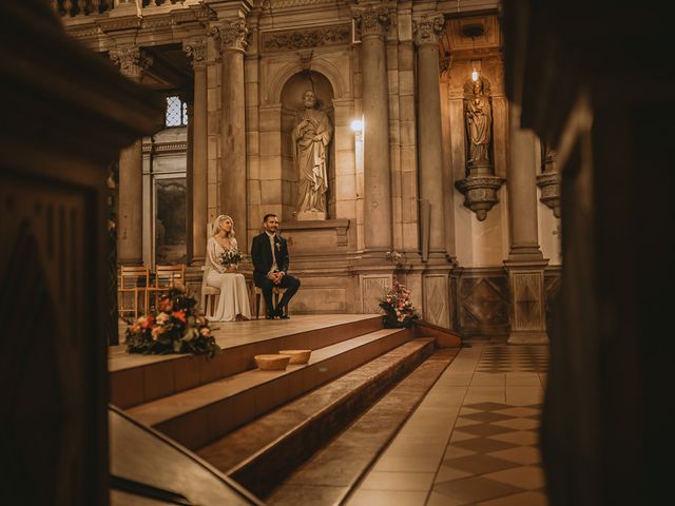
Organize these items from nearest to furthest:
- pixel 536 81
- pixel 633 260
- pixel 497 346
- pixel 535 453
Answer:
pixel 633 260 < pixel 536 81 < pixel 535 453 < pixel 497 346

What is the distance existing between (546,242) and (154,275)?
8.49 m

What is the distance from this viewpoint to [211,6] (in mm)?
14781

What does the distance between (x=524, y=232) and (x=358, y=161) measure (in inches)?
138

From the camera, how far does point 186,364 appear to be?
16.9 feet

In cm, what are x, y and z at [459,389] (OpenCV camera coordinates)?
(134, 151, 820)

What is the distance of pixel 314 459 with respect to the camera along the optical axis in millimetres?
4820

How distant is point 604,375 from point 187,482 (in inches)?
73.8

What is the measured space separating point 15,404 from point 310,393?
5.00m

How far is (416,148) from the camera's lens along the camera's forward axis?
571 inches

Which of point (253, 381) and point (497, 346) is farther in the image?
point (497, 346)

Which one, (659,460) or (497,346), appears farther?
(497,346)

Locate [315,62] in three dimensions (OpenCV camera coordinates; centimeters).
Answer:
(-44, -383, 1497)

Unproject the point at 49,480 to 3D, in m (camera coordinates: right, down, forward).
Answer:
(-0.55, 0.44, 1.43)

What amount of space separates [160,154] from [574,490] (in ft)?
80.0

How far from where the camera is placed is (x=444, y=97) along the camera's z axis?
16766 mm

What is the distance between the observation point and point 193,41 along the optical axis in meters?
15.6

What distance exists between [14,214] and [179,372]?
385 cm

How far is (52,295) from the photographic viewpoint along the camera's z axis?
1433mm

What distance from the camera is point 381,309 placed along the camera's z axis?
13.5 meters

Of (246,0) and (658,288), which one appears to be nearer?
(658,288)

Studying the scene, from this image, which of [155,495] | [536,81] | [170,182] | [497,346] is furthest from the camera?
[170,182]

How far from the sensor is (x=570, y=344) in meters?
1.34
